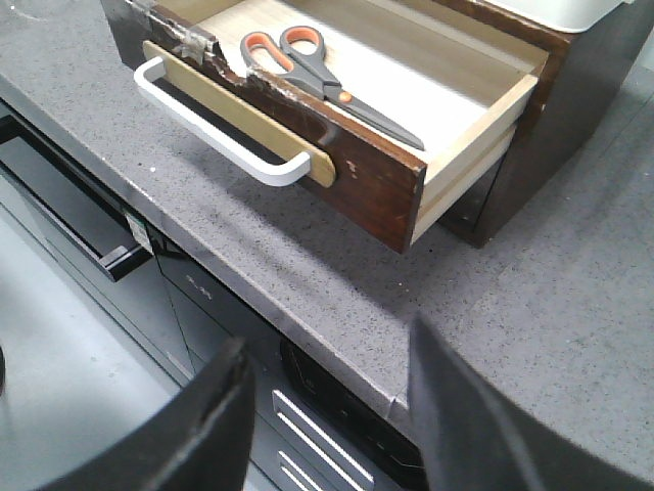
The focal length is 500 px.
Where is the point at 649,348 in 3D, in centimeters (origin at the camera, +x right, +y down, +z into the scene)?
(26.6, 9.4, 41.5)

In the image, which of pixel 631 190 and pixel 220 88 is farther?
pixel 631 190

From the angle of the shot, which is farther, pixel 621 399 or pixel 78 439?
pixel 78 439

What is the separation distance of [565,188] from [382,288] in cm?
24.1

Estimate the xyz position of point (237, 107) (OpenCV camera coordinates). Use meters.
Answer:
(-0.061, -0.088, 0.354)

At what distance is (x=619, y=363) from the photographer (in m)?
0.405

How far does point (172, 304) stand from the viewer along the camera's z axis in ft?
2.585

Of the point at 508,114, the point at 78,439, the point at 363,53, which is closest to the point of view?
the point at 508,114

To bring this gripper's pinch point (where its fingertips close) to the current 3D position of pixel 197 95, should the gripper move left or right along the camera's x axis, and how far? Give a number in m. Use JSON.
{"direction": "left", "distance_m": 0.098}

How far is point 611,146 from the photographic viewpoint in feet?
1.904

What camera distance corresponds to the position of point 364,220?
1.114 ft

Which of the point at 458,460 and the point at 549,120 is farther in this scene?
the point at 549,120

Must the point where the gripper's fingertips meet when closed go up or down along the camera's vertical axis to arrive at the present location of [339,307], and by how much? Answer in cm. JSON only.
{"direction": "down", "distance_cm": 3.1}

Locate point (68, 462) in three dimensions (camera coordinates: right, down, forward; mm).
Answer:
(-599, 538, 1192)

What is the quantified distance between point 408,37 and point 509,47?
0.495 feet

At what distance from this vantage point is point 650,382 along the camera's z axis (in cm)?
39.6

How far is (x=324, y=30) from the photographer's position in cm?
49.2

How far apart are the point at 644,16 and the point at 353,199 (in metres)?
0.315

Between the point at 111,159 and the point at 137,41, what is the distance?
166mm

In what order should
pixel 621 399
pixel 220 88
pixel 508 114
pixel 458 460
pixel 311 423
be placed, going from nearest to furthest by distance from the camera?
pixel 458 460 < pixel 508 114 < pixel 220 88 < pixel 621 399 < pixel 311 423

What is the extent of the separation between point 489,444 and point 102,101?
24.60 inches

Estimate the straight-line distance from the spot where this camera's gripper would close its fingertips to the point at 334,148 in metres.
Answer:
0.215

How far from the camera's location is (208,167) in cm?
53.3

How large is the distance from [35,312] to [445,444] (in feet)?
5.269

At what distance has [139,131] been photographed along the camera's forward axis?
0.565 m

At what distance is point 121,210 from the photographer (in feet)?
2.252

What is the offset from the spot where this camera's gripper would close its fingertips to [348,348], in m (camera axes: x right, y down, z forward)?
(0.017, 0.060, 0.289)
